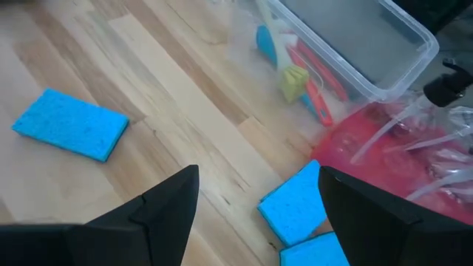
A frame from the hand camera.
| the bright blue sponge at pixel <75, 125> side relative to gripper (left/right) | left |
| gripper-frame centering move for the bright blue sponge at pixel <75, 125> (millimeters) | 207 left / 35 down |
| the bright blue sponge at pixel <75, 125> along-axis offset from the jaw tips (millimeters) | 176 |
